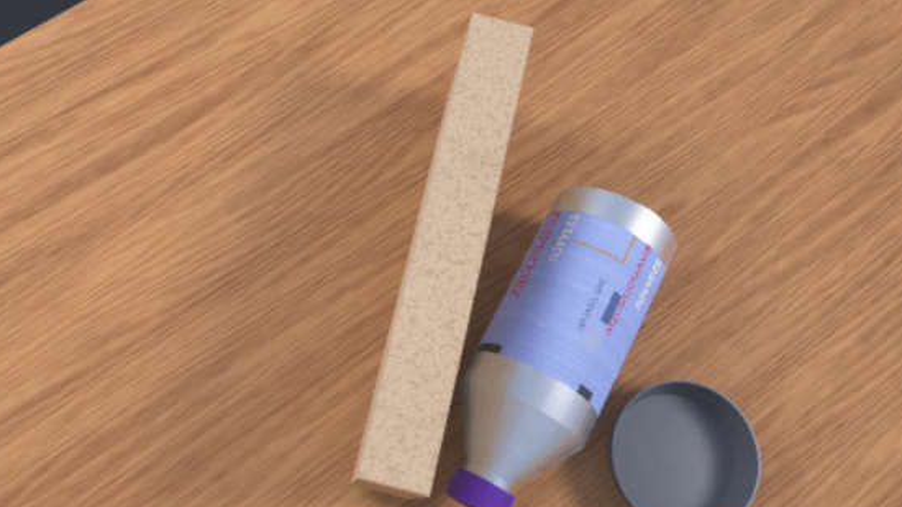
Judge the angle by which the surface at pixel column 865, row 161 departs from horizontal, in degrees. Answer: 0°
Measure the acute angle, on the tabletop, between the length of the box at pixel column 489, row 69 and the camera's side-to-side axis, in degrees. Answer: 77°
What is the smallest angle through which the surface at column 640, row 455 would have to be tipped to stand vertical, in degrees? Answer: 90°
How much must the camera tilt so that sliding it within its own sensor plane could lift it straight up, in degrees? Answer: 71°
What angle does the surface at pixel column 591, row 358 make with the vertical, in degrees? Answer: 66°
